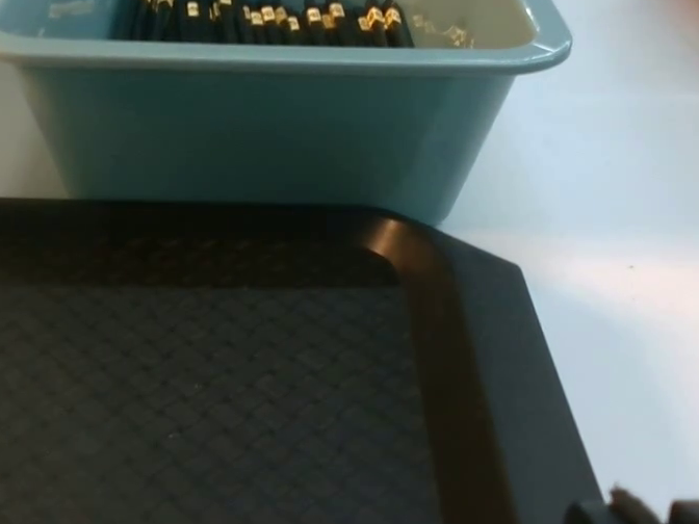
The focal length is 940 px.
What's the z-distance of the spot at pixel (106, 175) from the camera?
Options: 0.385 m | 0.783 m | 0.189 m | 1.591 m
0.385 m
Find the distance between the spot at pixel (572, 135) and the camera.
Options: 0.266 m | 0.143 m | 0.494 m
0.494 m
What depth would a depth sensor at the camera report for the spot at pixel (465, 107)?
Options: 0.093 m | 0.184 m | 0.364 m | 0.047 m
0.364 m
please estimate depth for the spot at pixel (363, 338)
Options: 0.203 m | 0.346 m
0.346 m
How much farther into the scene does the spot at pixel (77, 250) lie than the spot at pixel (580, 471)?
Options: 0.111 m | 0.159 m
0.111 m
